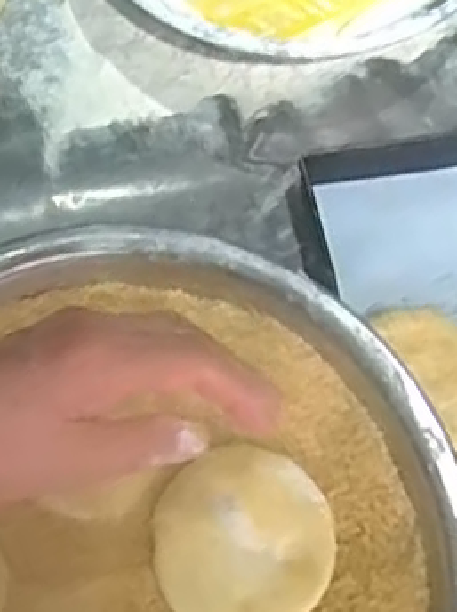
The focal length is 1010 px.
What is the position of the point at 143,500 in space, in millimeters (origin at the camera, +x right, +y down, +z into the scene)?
(-43, 96, 523)

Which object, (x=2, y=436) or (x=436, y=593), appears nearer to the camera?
(x=2, y=436)

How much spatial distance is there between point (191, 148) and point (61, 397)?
314mm

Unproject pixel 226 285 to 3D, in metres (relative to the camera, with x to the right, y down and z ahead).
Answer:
(-0.001, -0.011, 0.547)

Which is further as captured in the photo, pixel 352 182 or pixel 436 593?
pixel 352 182

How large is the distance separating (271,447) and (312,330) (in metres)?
0.063

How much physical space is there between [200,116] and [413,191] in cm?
14.9

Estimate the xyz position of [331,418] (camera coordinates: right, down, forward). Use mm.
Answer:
(51, 56, 530)

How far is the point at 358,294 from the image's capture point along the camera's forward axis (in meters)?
0.626

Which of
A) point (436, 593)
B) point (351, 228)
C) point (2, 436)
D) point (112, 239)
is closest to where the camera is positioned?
point (2, 436)

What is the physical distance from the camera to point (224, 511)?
0.505m

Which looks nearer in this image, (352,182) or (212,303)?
(212,303)

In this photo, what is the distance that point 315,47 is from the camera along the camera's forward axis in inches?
23.88

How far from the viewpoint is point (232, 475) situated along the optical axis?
1.685 ft

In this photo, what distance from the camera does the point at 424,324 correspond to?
2.015 ft

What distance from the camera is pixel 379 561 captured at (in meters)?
0.509

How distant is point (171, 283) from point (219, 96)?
0.602 feet

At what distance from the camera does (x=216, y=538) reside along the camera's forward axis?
0.503 metres

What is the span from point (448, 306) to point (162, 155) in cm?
20.5

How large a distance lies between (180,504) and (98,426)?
122mm

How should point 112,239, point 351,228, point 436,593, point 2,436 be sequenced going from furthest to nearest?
point 351,228, point 112,239, point 436,593, point 2,436

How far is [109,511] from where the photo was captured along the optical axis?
0.517 metres

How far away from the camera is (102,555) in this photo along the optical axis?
50.8cm
